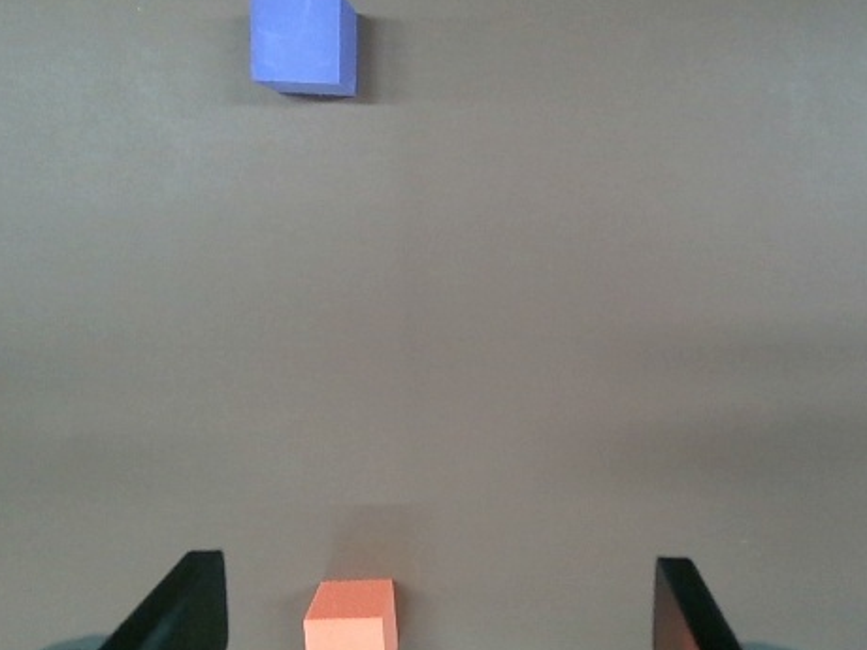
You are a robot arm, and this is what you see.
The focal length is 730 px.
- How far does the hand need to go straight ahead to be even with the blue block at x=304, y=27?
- 342 millimeters
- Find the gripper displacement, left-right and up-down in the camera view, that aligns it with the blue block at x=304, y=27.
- 112 millimeters left and 205 millimeters up
